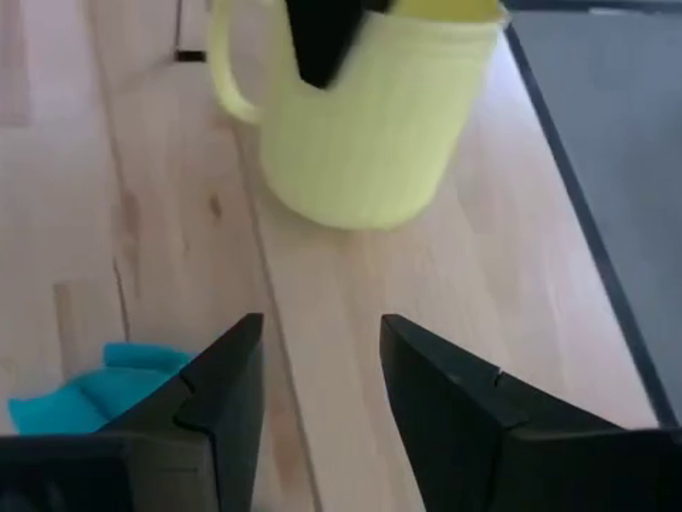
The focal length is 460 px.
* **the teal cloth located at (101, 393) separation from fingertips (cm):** 23.9
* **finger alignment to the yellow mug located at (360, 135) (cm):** 1.4 right / 3.7 up
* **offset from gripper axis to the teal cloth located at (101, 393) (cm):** 13.2 left / 13.2 down
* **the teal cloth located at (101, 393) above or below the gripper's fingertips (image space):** below
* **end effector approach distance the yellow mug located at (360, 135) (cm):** 7.3
